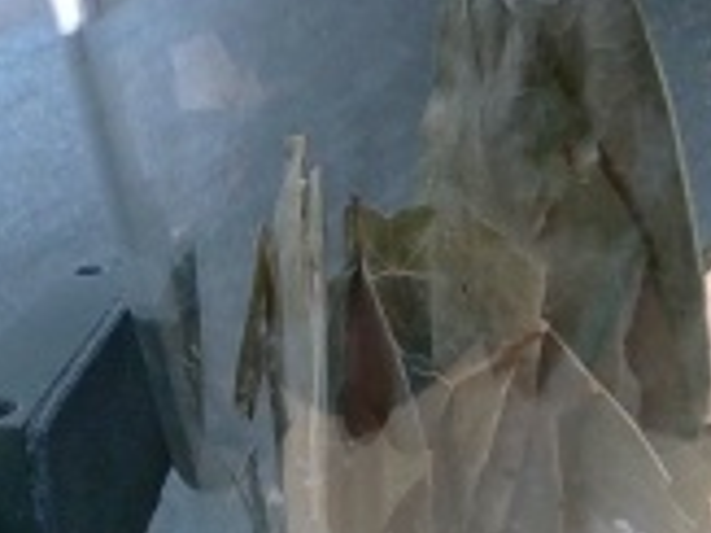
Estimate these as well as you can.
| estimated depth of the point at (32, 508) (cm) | 7.0 |
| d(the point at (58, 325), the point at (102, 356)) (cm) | 0.5 |
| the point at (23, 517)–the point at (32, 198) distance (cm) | 17.6 |
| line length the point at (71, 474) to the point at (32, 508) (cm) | 0.5 |
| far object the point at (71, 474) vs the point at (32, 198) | point at (32, 198) |
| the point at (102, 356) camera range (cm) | 8.0 |
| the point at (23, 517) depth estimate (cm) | 7.0 |
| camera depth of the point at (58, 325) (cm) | 8.2 |
